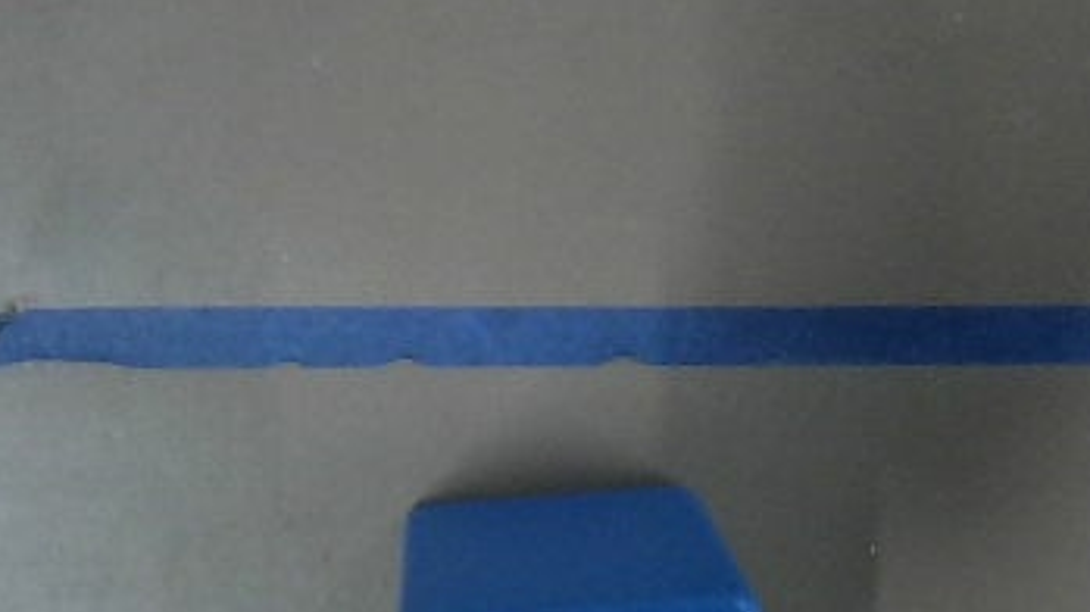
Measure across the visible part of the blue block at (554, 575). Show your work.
Real size ≈ 4.8 cm
Edges: (405, 579), (739, 571)
Apparent size = √((739 − 405)² + (579 − 571)²) = 334 px
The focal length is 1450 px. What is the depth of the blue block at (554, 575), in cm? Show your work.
Depth = focal length × real size / apparent size = 1450 × 4.8 / 334 = 20.8 cm
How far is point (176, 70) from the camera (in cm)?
21.9
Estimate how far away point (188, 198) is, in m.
0.224
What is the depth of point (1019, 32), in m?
0.222
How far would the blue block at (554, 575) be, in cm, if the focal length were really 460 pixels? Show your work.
Depth = focal length × real size / apparent size = 460 × 4.8 / 334 = 6.6 cm
